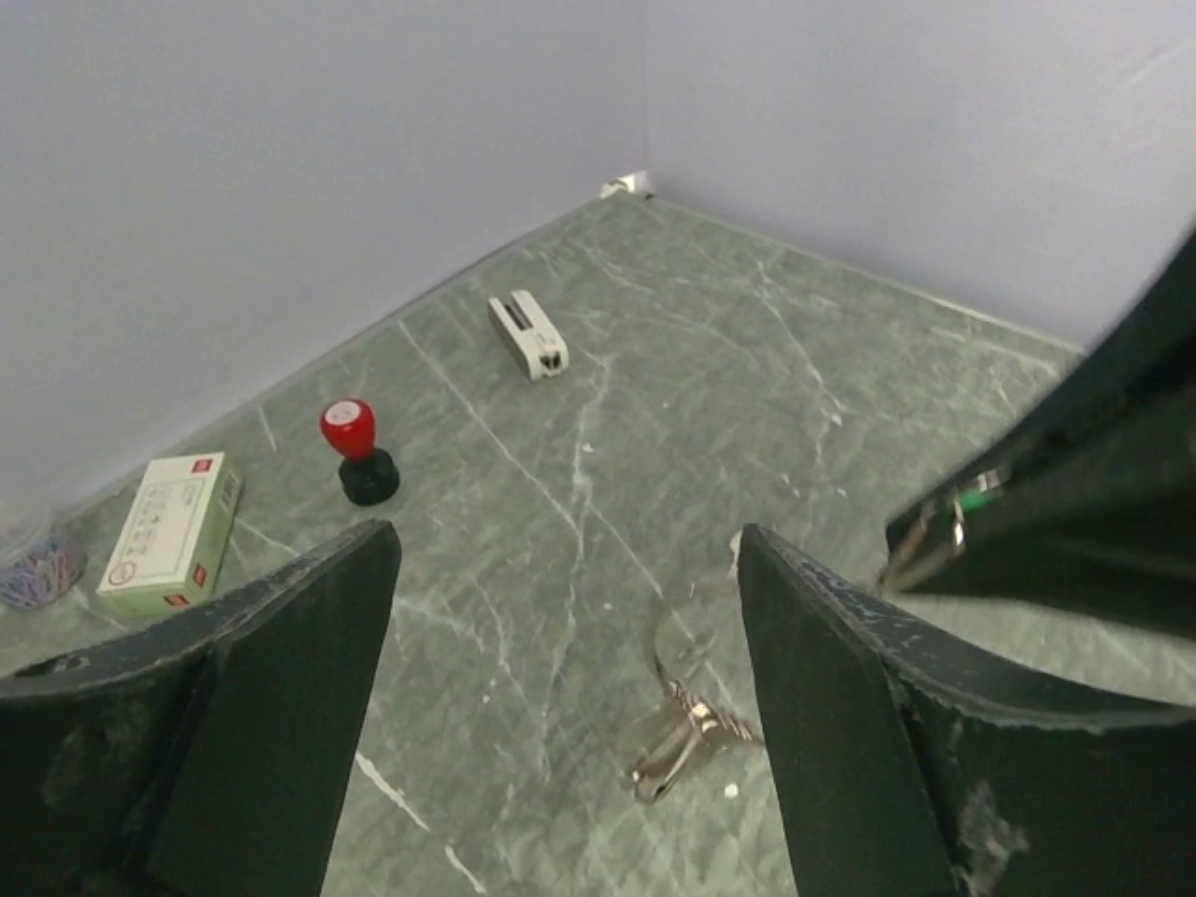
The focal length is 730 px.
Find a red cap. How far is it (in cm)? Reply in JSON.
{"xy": [346, 421], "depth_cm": 48.4}
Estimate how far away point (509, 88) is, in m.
0.692
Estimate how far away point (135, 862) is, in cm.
7.1
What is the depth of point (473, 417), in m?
0.590
